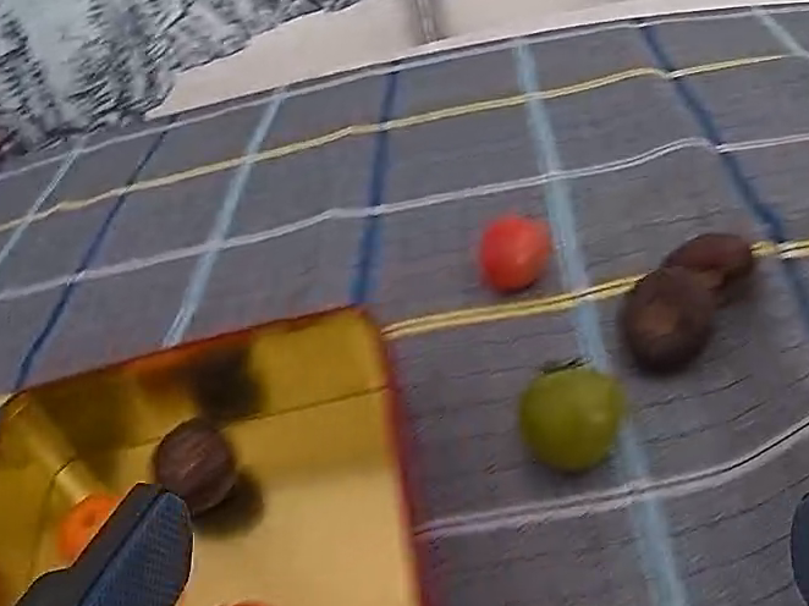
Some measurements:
**Judging by the image, how wide do you think the dark brown round fruit at column 670, row 304 is?
(1) 2.5 cm (2) 7.2 cm (3) 4.3 cm (4) 12.1 cm**
(3)

